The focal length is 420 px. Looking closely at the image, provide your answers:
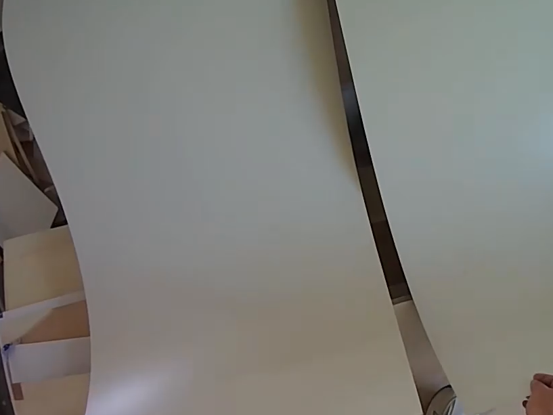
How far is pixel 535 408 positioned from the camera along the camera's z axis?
45.6 cm

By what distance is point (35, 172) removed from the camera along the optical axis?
1475 millimetres

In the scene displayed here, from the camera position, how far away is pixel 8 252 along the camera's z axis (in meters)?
1.24

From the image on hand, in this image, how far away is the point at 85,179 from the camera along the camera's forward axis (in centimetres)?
85.9

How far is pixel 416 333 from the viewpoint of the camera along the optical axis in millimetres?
720

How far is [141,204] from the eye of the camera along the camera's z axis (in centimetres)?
79.0
